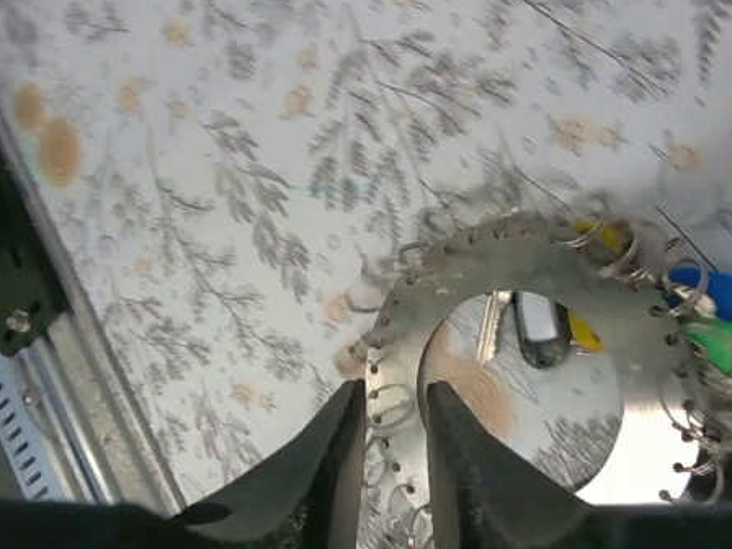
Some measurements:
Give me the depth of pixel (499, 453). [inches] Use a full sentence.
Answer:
The depth of pixel (499, 453) is 3.8 in.
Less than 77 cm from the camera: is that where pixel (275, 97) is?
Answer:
Yes.
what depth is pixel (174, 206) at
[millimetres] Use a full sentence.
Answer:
Pixel (174, 206) sits 350 mm from the camera.
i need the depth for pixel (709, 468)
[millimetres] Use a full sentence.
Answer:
Pixel (709, 468) appears at a camera distance of 215 mm.
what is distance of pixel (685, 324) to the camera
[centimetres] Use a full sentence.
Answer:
The camera is separated from pixel (685, 324) by 21.7 cm.
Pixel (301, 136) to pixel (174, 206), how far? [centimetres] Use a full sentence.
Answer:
The direct distance between pixel (301, 136) and pixel (174, 206) works out to 8.9 cm.
